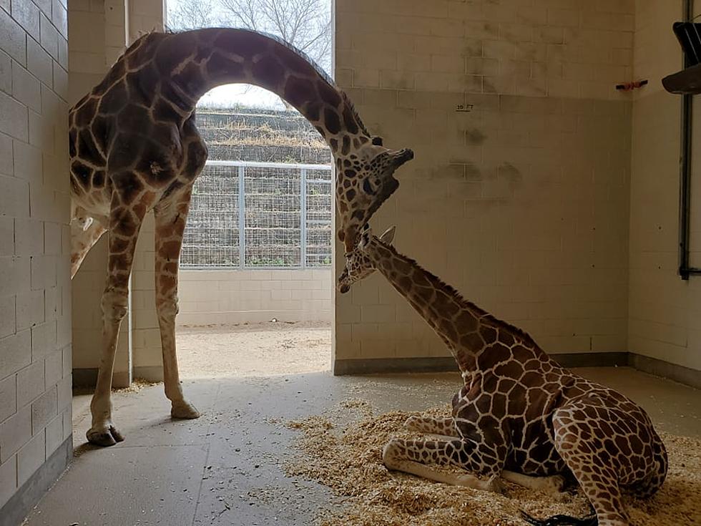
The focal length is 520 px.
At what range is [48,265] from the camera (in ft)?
7.75

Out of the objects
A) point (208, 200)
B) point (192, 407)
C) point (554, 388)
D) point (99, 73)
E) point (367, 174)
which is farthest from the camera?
point (208, 200)

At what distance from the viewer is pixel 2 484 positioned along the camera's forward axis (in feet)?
6.26

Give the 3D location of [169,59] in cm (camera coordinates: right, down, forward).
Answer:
(-107, -119, 306)

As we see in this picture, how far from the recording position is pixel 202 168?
132 inches

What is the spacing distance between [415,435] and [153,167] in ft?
6.95

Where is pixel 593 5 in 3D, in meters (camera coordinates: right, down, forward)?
(2.36, -2.50, 5.07)

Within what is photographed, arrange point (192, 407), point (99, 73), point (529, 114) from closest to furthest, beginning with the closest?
point (192, 407), point (99, 73), point (529, 114)

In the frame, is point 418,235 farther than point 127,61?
Yes

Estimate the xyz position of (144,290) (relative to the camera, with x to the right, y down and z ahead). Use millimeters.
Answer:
(-1729, 229, 4383)

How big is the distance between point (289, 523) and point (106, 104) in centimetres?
250

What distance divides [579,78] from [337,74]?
237cm

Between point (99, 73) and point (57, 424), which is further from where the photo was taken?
point (99, 73)

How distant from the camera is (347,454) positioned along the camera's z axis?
273 cm

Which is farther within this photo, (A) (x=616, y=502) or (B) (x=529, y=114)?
(B) (x=529, y=114)

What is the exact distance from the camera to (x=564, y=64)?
16.5 feet

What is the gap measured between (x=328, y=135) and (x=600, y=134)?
3.34m

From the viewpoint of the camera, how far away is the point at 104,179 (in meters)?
3.12

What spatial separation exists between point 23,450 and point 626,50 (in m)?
5.79

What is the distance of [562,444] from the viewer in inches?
81.9

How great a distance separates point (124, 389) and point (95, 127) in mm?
2096

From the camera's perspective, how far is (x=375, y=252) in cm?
271

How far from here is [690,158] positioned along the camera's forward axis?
443 centimetres
